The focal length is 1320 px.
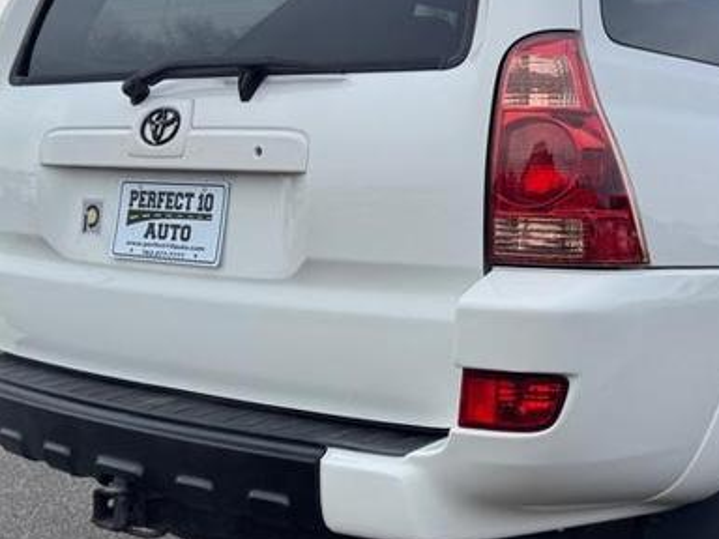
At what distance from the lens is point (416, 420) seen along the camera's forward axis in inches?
96.0

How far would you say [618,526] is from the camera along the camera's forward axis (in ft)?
9.25

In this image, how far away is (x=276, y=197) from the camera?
2.66 meters

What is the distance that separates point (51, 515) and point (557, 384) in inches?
115

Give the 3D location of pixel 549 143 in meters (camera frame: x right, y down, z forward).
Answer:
(0.34, -0.22, 2.32)

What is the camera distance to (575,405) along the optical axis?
225 centimetres

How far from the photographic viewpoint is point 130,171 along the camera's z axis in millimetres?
2959

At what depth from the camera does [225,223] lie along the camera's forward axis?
275cm

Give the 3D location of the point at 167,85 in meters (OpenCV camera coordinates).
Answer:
(-0.41, -0.40, 2.90)

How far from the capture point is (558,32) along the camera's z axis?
93.9 inches

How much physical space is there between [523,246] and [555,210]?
0.08 metres

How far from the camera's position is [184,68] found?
9.40 ft

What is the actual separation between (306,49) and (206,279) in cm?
52

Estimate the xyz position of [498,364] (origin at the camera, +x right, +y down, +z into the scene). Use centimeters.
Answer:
(24, 16, 224)

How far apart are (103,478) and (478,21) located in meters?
1.25

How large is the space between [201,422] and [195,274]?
0.32 m

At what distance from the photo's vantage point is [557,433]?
2.26 m

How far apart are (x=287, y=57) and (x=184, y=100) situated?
0.26 meters
